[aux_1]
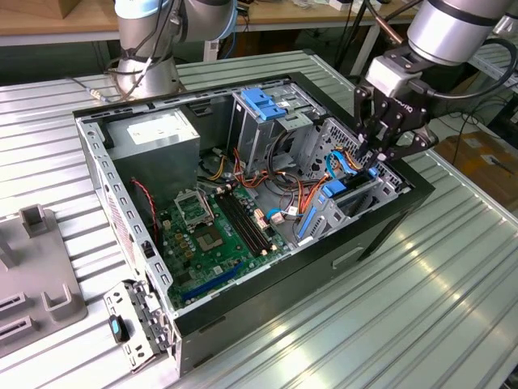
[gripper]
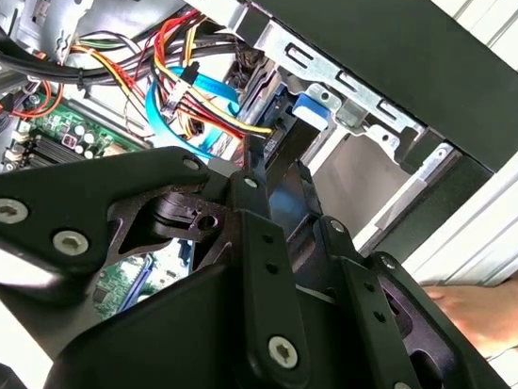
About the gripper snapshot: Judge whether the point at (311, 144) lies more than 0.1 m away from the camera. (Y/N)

Y

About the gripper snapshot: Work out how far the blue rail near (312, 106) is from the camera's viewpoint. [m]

0.168

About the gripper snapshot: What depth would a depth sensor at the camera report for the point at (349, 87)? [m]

0.156

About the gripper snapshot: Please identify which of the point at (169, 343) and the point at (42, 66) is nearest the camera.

point at (169, 343)

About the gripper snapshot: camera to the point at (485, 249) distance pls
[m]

0.410

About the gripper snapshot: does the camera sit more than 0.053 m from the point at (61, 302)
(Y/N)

Y

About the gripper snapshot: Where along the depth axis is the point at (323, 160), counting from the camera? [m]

0.187

